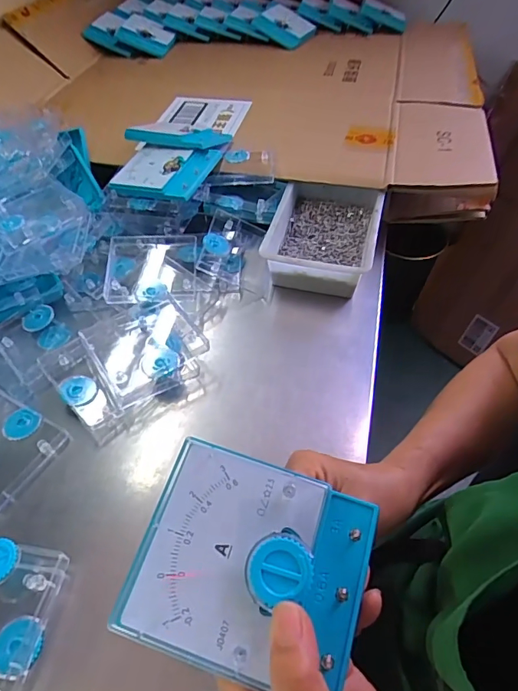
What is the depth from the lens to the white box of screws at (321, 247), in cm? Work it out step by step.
Edge pixels: (260, 243), (373, 263)
Real size across the line of sight ≈ 13.8 cm
Size in pixels = sqrt((373 - 260)^2 + (263 - 243)^2) = 115 px
Focal length ≈ 460 px
Distance = focal length * real size / size in pixels = 460 * 13.8 / 115 = 55.2 cm
